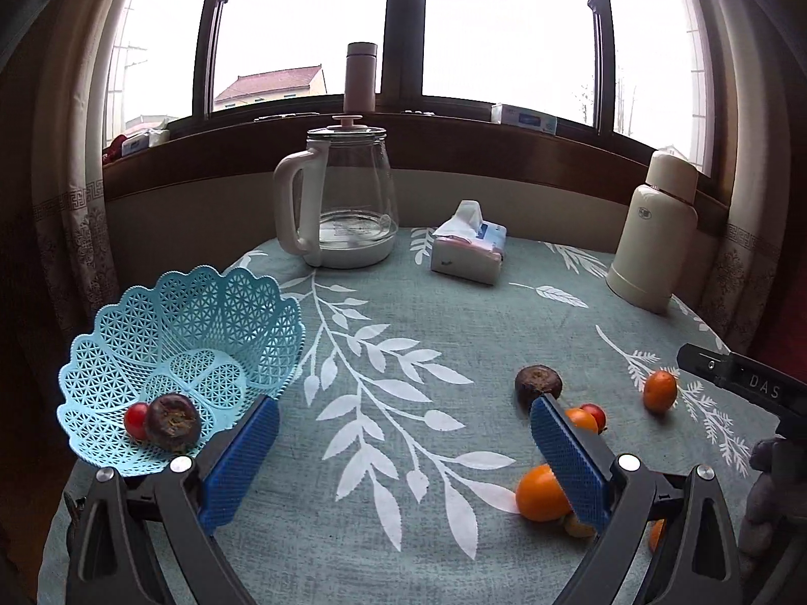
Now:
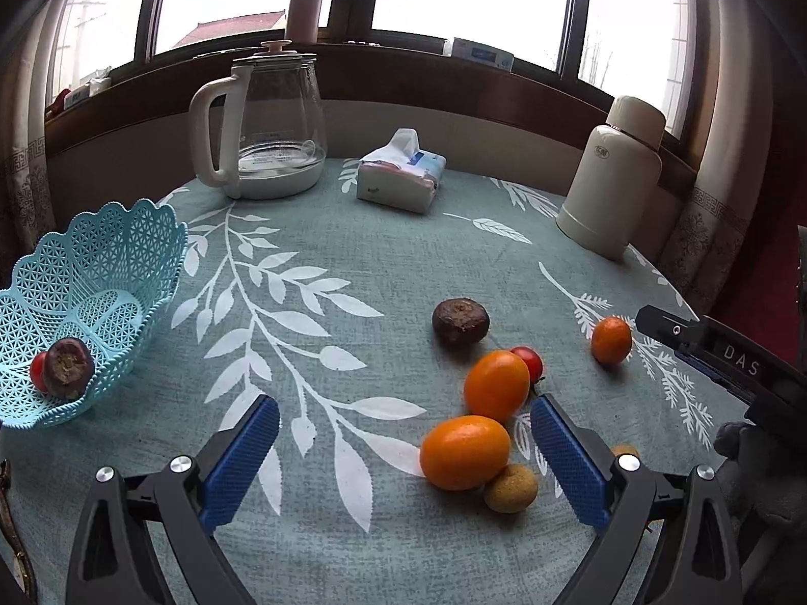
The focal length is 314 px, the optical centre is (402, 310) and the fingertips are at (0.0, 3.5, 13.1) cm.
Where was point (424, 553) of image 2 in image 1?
[519, 573]
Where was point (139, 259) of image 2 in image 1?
[237, 324]
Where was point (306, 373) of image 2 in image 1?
[414, 433]
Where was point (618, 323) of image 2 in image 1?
[665, 375]
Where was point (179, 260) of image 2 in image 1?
[289, 330]
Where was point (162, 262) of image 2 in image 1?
[265, 329]
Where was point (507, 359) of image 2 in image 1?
[578, 415]
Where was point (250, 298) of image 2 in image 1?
[353, 366]
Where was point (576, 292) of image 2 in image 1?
[629, 350]
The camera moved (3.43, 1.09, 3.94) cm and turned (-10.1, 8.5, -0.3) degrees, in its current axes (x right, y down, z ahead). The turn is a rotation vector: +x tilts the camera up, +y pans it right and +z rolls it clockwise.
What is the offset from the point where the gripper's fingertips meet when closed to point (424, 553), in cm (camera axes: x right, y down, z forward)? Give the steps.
Match in image 1: (519, 573)
Lens distortion: too large to triangulate
Depth: about 11.3 cm
Right of the camera: about 1.0 cm
Down from the camera: about 11.3 cm
Offset = (right, down, depth) - fingertips = (1.0, 11.3, 11.3) - (0.0, 3.5, 13.1) = (1.0, 7.8, -1.8) cm
Between the fingers? no
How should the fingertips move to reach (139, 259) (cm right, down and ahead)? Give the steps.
Match in image 1: (237, 324)
Lens distortion: too large to triangulate
Depth: about 19.4 cm
Right of the camera: about -22.3 cm
Down from the camera: about -4.3 cm
Offset = (right, down, depth) - fingertips = (-22.3, -4.3, 19.4) - (0.0, 3.5, 13.1) = (-22.3, -7.8, 6.3) cm
Between the fingers? no
